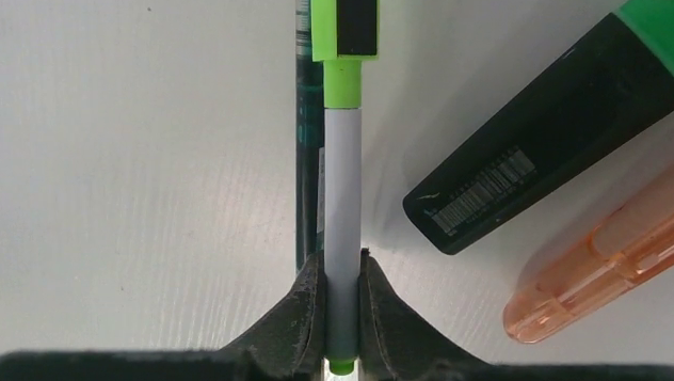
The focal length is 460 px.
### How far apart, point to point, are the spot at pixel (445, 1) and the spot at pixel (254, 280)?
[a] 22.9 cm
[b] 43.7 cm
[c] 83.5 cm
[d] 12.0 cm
[d] 12.0 cm

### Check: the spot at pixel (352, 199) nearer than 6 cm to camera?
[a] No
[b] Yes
[a] No

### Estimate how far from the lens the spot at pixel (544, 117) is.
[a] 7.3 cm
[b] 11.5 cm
[b] 11.5 cm

